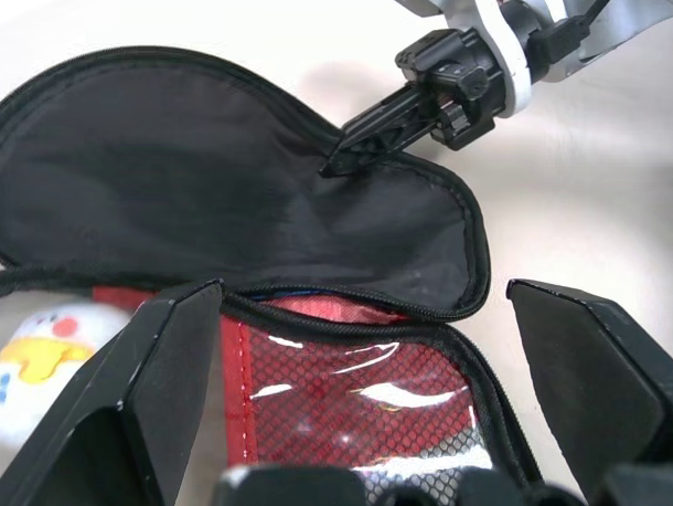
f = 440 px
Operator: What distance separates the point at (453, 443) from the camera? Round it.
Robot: Approximately 18 centimetres
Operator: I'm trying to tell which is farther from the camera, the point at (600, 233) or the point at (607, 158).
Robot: The point at (607, 158)
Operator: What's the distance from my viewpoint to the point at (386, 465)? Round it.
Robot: Approximately 16 centimetres
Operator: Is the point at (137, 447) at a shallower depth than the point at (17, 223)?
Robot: Yes
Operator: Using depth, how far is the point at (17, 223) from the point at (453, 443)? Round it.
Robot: Approximately 21 centimetres
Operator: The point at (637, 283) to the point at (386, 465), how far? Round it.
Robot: Approximately 18 centimetres
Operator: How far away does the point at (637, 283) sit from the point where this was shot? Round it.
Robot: Approximately 24 centimetres
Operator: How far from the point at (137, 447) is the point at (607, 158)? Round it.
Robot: Approximately 33 centimetres
